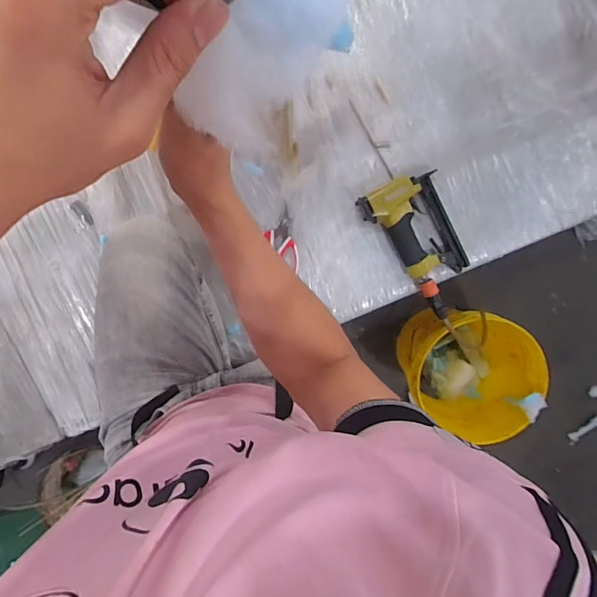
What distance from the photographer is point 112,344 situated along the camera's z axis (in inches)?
24.16

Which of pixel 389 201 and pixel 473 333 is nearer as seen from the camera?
pixel 389 201

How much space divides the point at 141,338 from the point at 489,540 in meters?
0.508

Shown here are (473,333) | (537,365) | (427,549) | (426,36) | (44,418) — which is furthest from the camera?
(473,333)

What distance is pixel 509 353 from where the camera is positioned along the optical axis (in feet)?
4.042

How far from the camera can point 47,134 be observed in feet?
0.499

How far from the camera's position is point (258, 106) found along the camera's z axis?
0.210 metres

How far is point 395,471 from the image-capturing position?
261 millimetres

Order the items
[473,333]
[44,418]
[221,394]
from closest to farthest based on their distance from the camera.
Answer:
[221,394]
[44,418]
[473,333]

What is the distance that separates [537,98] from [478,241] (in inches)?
9.94

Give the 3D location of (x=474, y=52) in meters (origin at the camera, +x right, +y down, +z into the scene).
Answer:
(0.294, -0.410, 0.747)

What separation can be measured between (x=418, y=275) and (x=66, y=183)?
68.3cm

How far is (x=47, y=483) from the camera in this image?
46.09 inches

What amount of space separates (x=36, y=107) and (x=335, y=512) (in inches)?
8.98

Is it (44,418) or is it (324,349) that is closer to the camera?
(324,349)

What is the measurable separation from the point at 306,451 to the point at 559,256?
1.344 meters

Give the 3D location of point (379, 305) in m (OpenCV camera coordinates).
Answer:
(0.148, 0.013, 0.818)

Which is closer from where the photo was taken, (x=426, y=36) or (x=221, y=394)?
(x=221, y=394)

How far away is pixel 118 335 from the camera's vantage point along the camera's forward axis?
2.009 feet

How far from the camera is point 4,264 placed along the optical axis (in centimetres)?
78.1

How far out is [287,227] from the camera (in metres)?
0.793

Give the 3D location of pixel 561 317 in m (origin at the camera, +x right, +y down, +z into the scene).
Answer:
(0.829, 0.059, 1.408)

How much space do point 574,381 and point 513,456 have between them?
331 mm
